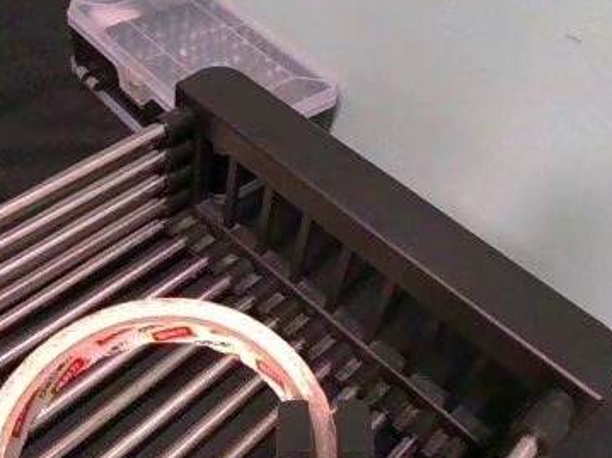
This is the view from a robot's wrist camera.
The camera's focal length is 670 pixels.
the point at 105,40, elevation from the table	0.047 meters
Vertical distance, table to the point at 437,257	0.087 meters
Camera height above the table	0.273 meters
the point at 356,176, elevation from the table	0.087 meters
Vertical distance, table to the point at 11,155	0.000 meters
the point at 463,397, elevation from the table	0.032 meters
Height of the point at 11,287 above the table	0.030 meters
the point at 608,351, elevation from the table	0.088 meters
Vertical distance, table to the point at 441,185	0.030 meters
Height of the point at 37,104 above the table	0.000 meters
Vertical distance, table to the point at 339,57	0.061 meters
